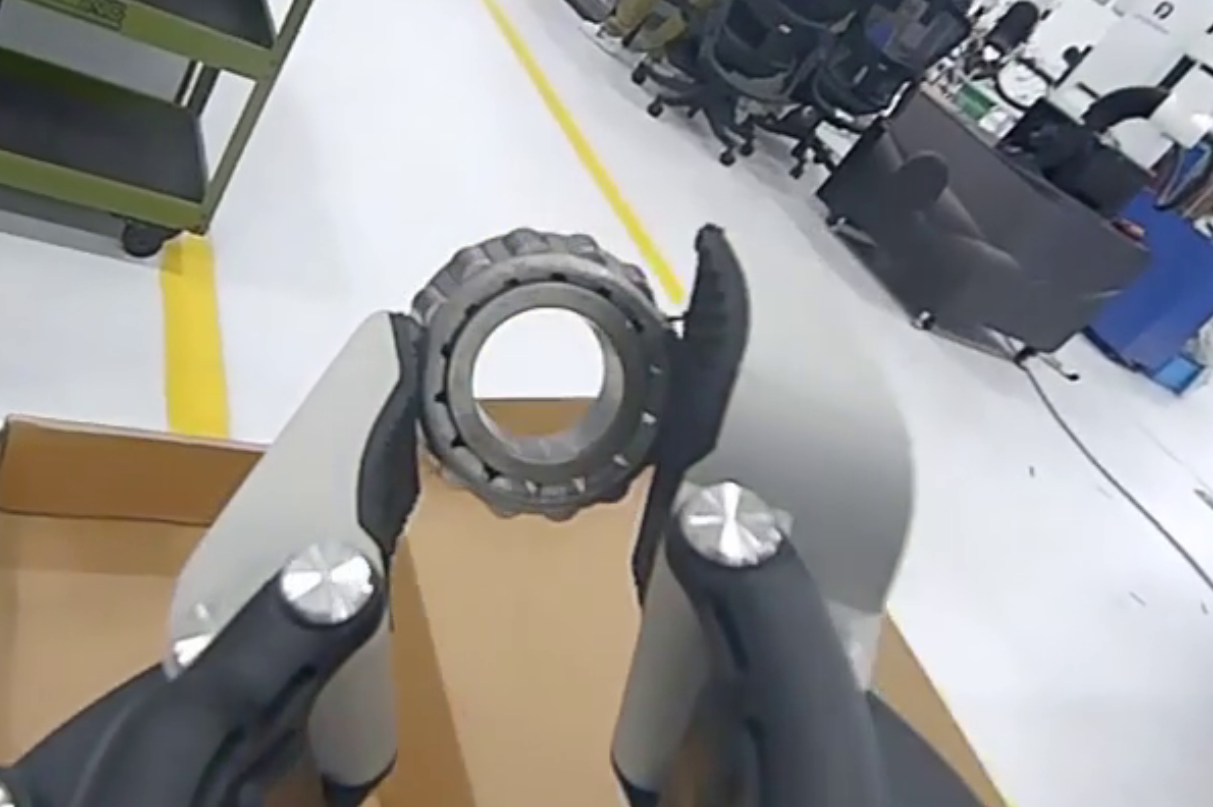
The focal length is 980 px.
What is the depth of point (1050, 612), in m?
2.261
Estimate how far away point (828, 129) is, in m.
4.005
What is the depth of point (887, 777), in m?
0.075
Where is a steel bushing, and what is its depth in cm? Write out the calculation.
Location: (533, 270)
Edge pixels: (525, 513), (552, 233)
Size in pixels = √((552 - 525)² + (513 - 233)²) = 281 px
Physical size ≈ 3.5 cm
Distance from the camera = focal length × physical size / size in pixels = 980 × 3.5 / 281 = 12.2 cm
